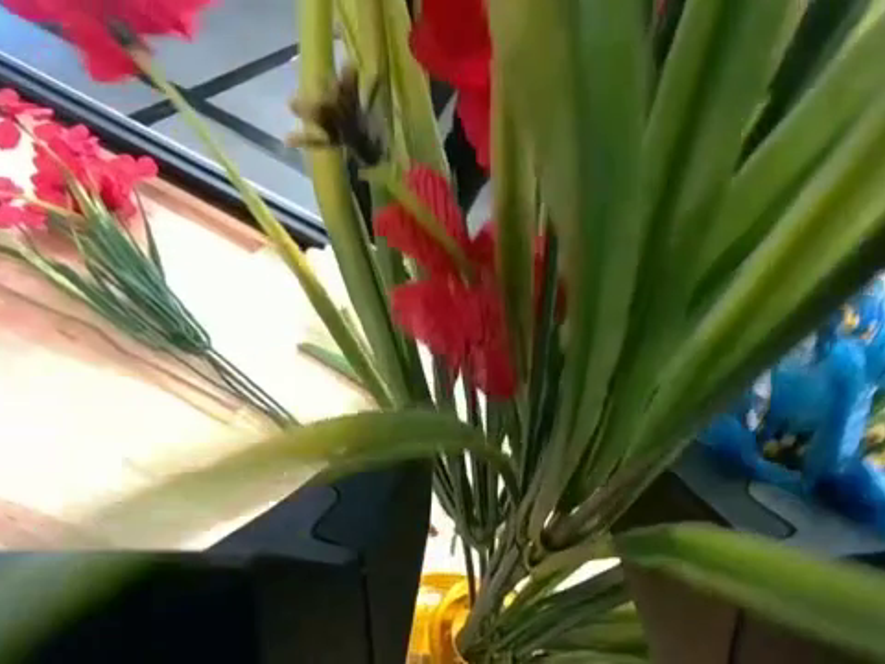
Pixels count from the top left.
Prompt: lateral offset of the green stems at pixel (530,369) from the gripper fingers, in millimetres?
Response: Left by 2 millimeters.

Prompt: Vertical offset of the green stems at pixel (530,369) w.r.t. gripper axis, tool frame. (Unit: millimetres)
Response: Up by 20 millimeters.

